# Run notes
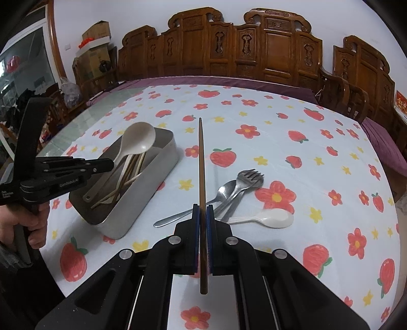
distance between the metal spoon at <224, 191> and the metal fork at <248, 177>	4.3 centimetres
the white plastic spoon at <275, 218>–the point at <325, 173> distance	16.6 centimetres
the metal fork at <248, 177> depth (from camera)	23.3 centimetres
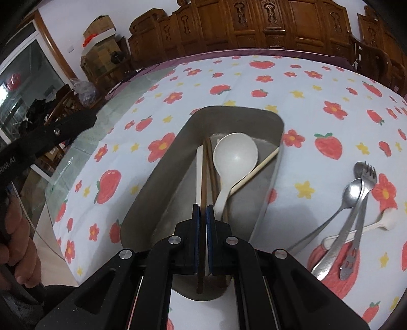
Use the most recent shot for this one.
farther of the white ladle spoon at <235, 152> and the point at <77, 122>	the white ladle spoon at <235, 152>
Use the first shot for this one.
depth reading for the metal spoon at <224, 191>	23.6 centimetres
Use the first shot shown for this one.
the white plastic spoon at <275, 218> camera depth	19.3 centimetres
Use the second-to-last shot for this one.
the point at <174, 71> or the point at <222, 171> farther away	the point at <174, 71>
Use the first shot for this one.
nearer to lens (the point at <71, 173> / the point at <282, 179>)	the point at <71, 173>
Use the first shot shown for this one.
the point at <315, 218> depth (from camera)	18.9 centimetres
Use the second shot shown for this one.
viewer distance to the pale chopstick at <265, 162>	18.3 centimetres
